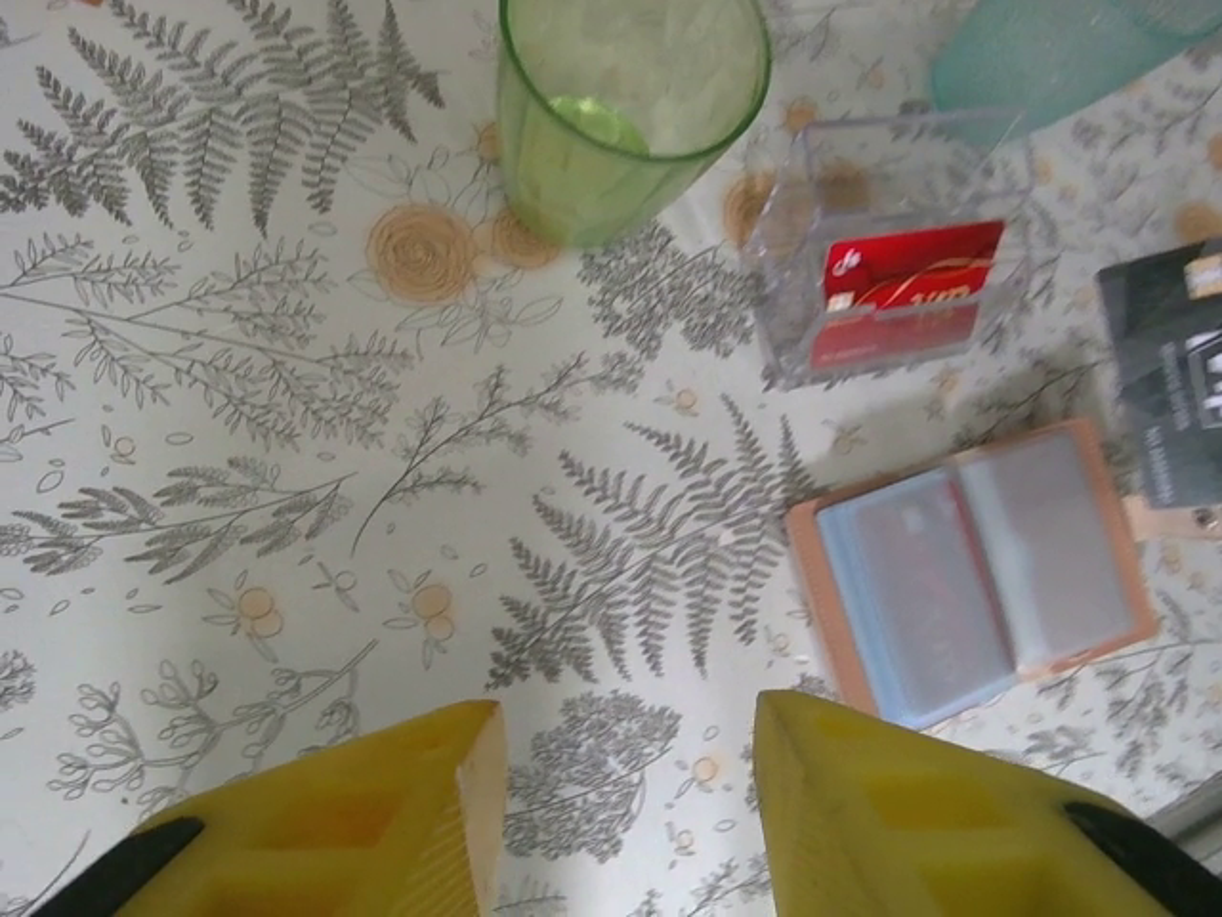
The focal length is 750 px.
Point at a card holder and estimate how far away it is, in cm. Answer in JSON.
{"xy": [969, 574], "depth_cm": 31.2}
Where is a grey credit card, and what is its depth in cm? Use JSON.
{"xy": [1159, 297], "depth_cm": 22.6}
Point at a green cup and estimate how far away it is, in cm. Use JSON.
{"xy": [625, 96], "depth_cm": 29.9}
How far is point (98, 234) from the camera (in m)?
0.253
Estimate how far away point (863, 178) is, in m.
0.341
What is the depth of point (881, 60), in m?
0.354
